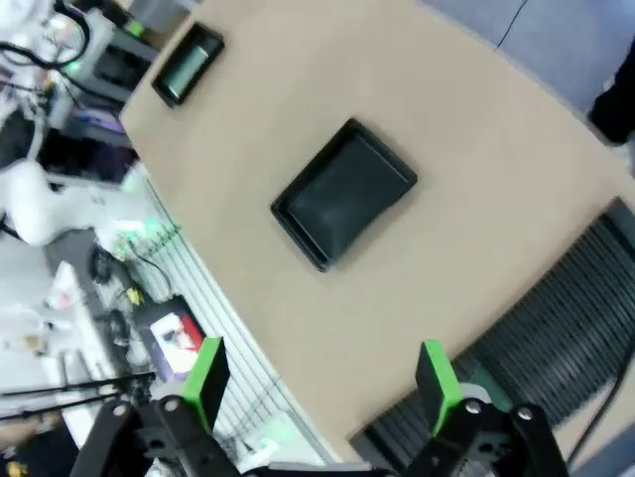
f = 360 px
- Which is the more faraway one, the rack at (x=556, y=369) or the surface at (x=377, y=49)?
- My answer is the surface at (x=377, y=49).
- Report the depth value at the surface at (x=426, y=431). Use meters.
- 0.428 meters from the camera.
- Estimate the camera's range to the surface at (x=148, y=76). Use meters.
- Roughly 0.776 meters from the viewpoint.
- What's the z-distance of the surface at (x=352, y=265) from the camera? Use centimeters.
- It's roughly 51.3 centimeters from the lens.
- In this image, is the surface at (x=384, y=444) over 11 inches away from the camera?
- Yes.
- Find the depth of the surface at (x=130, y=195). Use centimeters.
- The surface at (x=130, y=195) sits about 90.1 centimeters away.
